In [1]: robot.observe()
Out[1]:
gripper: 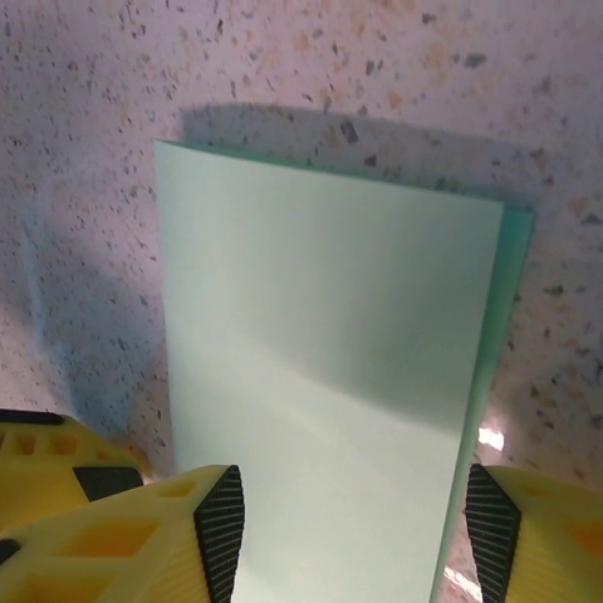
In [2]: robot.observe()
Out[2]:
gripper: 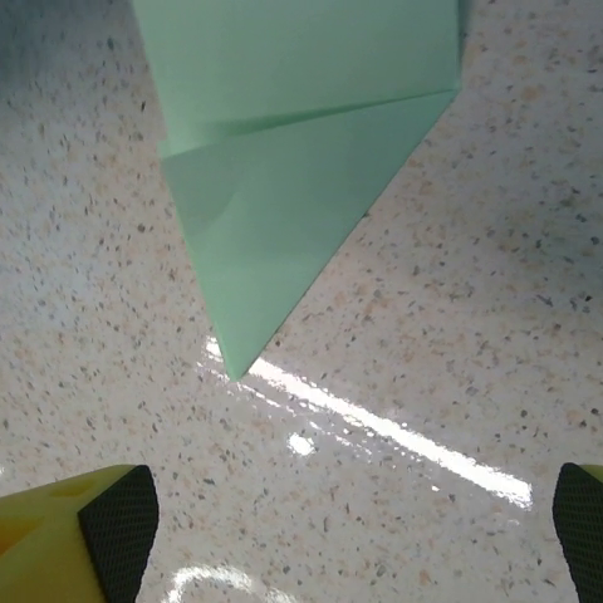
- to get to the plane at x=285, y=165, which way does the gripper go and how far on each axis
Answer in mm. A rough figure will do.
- left: 25 millimeters; up: 40 millimeters; forward: 113 millimeters
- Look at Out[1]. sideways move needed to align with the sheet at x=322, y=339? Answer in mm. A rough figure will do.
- left: 8 millimeters
